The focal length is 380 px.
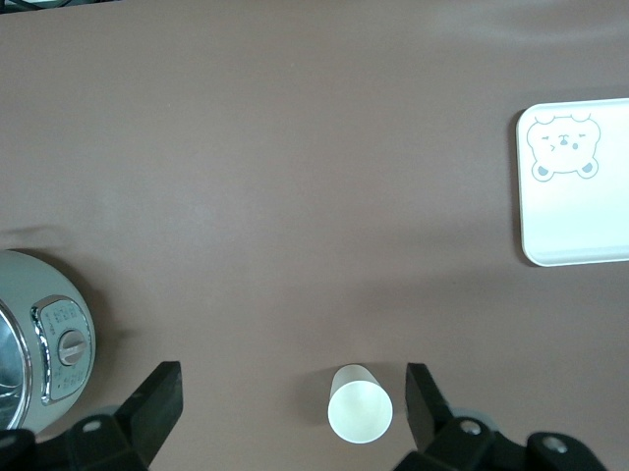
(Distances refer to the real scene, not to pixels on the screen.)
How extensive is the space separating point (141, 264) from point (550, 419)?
618 millimetres

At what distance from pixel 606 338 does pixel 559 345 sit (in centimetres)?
6.8

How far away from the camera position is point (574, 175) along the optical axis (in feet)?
1.716

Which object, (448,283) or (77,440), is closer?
(77,440)

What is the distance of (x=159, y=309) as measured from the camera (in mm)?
527

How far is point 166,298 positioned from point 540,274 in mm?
522

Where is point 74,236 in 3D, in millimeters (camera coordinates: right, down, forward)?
(-336, -4, 522)

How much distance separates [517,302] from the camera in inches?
20.91

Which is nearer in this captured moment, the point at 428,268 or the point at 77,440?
the point at 77,440

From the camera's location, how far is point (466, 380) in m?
0.535

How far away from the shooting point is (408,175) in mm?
523

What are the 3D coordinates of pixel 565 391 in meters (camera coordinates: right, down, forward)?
(0.353, 0.215, 0.537)

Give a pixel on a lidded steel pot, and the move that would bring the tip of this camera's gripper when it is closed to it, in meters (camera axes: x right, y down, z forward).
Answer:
(40, 353), offset (-0.292, 0.062, 0.248)

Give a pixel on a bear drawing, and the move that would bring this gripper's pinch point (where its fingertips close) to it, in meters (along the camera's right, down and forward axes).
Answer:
(563, 146), offset (0.350, -0.191, 0.357)

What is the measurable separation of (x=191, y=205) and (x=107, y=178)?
0.396 feet

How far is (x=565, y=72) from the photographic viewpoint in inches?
20.47

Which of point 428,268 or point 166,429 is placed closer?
point 166,429

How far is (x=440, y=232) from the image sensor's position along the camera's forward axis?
0.527 metres

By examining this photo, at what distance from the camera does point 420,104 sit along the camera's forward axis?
0.520 m
